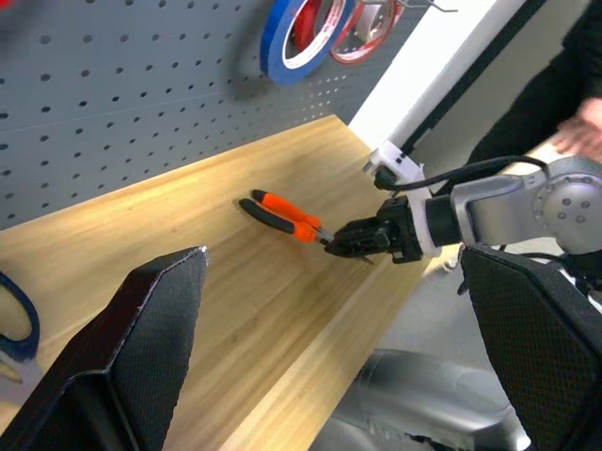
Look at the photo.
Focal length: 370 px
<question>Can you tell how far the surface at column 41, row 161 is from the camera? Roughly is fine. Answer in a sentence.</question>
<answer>Its depth is about 0.28 m.</answer>
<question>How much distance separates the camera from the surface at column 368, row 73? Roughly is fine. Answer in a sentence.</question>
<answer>It's roughly 0.64 m from the lens.</answer>
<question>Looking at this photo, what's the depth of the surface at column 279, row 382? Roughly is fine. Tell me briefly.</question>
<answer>Roughly 0.32 m from the viewpoint.</answer>
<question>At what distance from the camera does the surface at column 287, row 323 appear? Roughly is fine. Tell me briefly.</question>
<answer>Roughly 0.36 m from the viewpoint.</answer>
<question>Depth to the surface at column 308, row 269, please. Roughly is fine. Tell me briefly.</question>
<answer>Roughly 0.42 m.</answer>
